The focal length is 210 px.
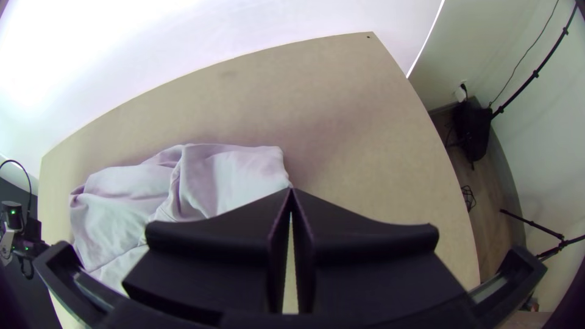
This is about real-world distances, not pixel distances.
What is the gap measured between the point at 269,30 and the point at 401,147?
0.324 m

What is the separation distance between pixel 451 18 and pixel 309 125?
0.610m

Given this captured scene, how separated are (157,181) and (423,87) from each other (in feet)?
3.343

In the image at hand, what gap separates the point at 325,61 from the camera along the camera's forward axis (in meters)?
0.355

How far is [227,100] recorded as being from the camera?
33.7 cm

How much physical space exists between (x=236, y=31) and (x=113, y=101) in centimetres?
35.1

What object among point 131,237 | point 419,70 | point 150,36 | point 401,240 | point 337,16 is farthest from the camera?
point 419,70

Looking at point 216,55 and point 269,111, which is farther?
point 216,55

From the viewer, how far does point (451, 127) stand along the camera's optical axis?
3.817 feet

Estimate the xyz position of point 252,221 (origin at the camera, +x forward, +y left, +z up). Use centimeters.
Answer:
(5.8, 1.1, -2.4)

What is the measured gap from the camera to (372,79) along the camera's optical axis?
332 millimetres

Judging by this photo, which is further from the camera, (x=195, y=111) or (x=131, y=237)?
(x=195, y=111)

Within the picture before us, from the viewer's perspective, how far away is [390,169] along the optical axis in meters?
0.269

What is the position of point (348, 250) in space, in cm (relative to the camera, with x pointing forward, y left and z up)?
(3.6, -1.1, -2.2)

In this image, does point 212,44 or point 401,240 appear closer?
point 401,240

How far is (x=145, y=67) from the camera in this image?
1.128 ft

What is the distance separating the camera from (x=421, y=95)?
88.5 centimetres

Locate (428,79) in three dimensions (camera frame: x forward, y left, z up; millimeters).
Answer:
(757, -608, 264)

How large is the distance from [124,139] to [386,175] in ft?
1.577

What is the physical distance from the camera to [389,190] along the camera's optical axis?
0.257m

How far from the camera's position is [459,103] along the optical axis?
3.597 feet

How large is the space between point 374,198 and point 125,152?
0.443 meters

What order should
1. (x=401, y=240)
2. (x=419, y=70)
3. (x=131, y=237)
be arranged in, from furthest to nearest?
(x=419, y=70) → (x=131, y=237) → (x=401, y=240)
